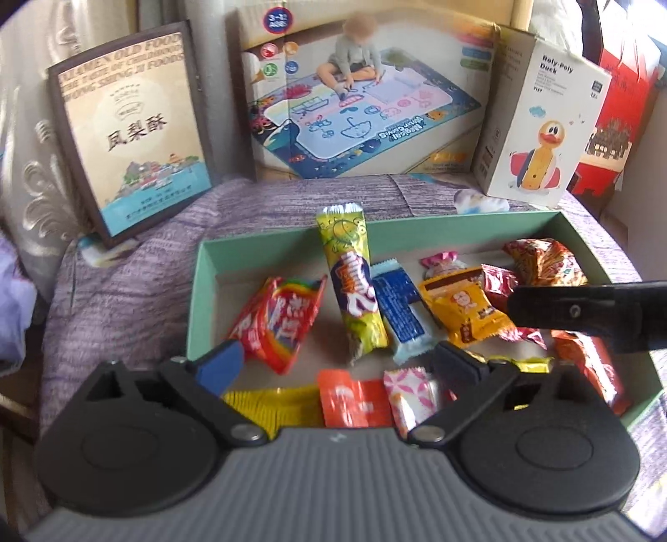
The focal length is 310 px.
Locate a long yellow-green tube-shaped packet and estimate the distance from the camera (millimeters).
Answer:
[352, 288], 230 millimeters

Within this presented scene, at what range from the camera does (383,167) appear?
0.400 metres

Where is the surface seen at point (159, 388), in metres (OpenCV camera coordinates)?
(-0.055, 0.037, 0.080)

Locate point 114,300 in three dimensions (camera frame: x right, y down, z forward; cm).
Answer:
(-21.4, 3.2, 24.3)

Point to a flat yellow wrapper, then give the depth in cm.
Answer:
(271,405), 19.0 cm

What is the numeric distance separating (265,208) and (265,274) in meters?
0.101

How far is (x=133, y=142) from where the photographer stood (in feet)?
0.871

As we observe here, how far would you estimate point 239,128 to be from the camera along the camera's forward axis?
0.340m

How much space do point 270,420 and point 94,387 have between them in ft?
0.436

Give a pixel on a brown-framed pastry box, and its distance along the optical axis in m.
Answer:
[134,138], 0.264 m

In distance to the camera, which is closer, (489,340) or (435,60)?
(489,340)

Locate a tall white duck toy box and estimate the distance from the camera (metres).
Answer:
[546, 125], 0.295 metres

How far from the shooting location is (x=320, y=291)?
9.17 inches

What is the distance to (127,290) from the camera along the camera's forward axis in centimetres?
25.5

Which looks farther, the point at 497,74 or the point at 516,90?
the point at 497,74

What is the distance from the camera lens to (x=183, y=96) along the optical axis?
279 mm

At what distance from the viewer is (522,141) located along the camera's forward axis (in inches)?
12.59

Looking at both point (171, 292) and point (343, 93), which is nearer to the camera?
point (171, 292)

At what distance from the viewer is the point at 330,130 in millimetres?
346

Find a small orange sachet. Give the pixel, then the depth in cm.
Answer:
(350,402), 18.5 cm

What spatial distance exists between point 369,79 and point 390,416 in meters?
0.334

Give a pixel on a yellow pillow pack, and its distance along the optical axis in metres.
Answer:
(465, 311), 0.223 metres

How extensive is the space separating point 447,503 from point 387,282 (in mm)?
231
